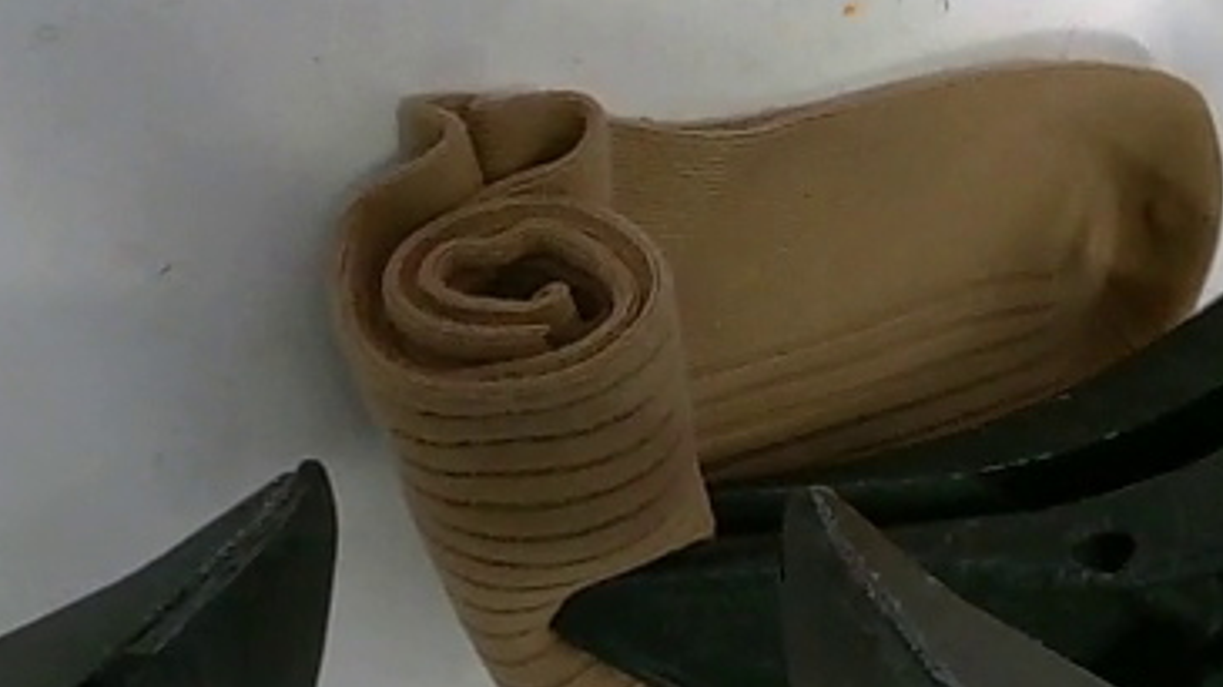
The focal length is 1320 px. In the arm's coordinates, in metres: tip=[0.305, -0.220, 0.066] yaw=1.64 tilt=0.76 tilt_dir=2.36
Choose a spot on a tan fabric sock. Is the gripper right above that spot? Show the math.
Tan fabric sock: pixel (601, 309)
Spot straight below the gripper: (437, 417)
Gap right in the image ~ 0.025 m
Gap up in the image ~ 0.010 m
Image right, in the arm's axes = (cos(yaw), sin(yaw)) = (cos(1.64), sin(1.64)) = (-0.069, 0.998)
Image up, in the arm's axes = (-sin(yaw), cos(yaw)) = (-0.998, -0.069)
Move = gap right * image right + gap up * image up = 0.025 * (-0.069, 0.998) + 0.010 * (-0.998, -0.069) = (-0.012, 0.024) m
New position = tip + move = (0.305, -0.220) + (-0.012, 0.024) = (0.293, -0.196) m
Distance to move = sqrt((-0.012)**2 + 0.024**2) = 0.027 m
Lined up (within 0.02 m)? 0.027 >= 0.02, so no
